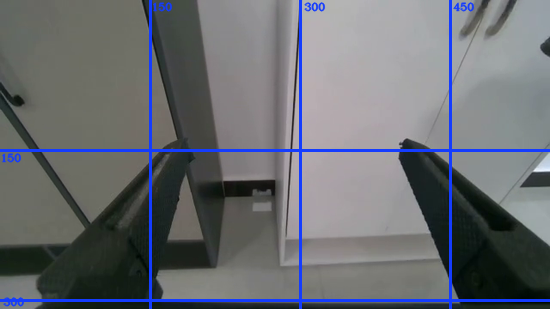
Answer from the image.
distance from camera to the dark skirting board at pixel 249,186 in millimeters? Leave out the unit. 889
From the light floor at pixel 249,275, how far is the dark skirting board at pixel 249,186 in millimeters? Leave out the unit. 288
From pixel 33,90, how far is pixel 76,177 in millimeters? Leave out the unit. 187
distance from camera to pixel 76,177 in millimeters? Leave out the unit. 534
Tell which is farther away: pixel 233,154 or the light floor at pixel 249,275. pixel 233,154
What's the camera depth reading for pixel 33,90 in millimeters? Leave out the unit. 409
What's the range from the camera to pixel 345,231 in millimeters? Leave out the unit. 693
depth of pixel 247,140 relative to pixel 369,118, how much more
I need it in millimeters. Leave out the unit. 399
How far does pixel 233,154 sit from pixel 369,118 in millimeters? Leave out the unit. 510
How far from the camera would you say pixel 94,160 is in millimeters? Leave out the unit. 512
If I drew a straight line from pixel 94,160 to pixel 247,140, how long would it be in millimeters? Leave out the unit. 415
